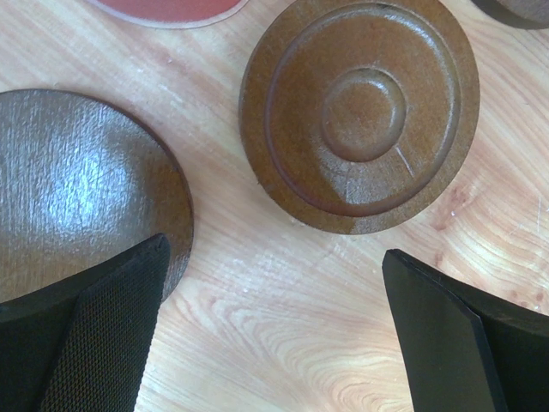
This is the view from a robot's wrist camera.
> Suppose the smooth dark brown coaster at <521, 19> gets bumped rightward in the photo. Does that move it toward the centre?
No.
> If one arm comes in from the left edge of the photo and another from the right, which arm is farther from the smooth dark brown coaster at <521, 19>, left or right?
Left.
